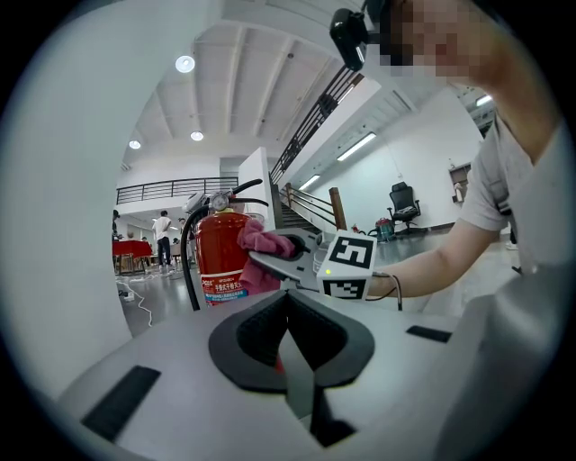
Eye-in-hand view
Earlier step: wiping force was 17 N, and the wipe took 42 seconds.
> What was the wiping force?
17 N
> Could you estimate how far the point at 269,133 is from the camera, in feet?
20
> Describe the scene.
A wide-angle view shows a large white indoor hall with a staircase, upper railings and ceiling lights. A red fire extinguisher stands near the gripper, with a pink cloth against it, and a person in a light short-sleeved shirt reaches in from the right beside a cube with black and white markers. An office chair and another person are visible in the background.
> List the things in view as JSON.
["fire extinguisher", "pink cloth", "gripper", "cube with black and white markers", "person in a light short-sleeved shirt", "office chair", "staircase", "railings", "ceiling lights", "person in the background"]
